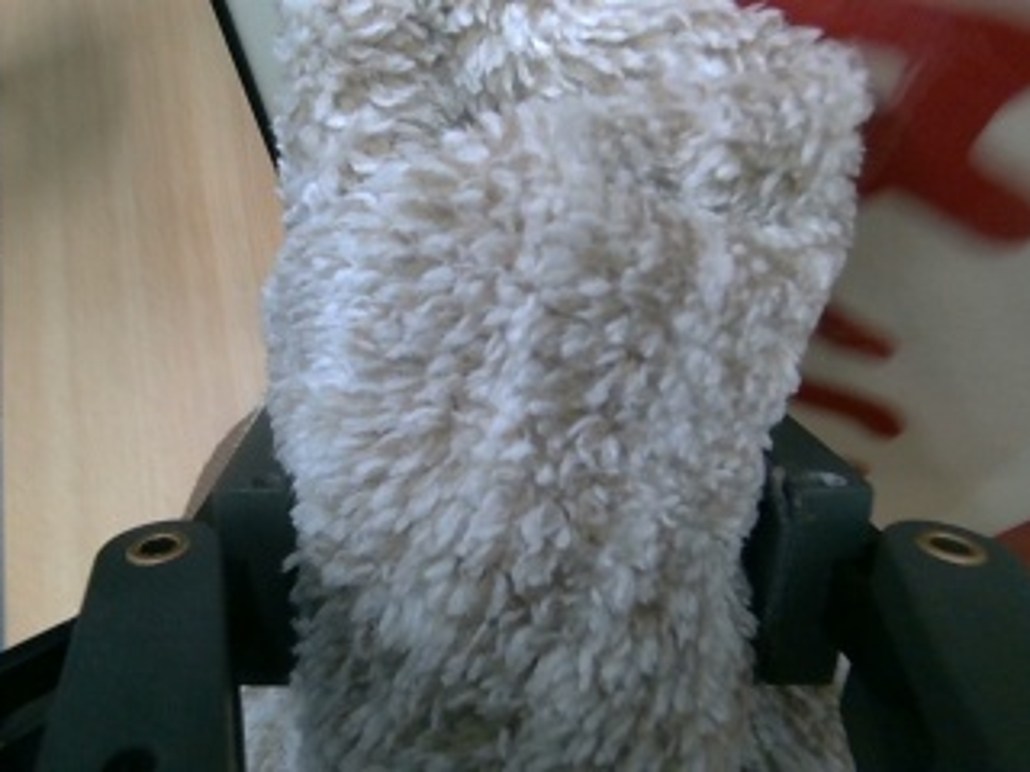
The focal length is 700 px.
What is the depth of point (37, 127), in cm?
25.1
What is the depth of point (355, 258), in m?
0.069
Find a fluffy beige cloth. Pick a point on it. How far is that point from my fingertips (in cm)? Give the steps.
Where the fingertips would meet: at (507, 426), depth ≈ 11.2 cm
Fluffy beige cloth: at (545, 358), depth ≈ 6.7 cm
Ahead = object depth − fingertip depth = 6.7 − 11.2 = -4.5 cm
Right of the fingertips ≈ 0.0 cm
Down from the fingertips ≈ -0.9 cm
Straight-line distance = √(ahead² + right² + down²) = √((-4.5)² + 0.0² + (-0.9)²) = 4.6 cm
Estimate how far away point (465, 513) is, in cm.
6.7
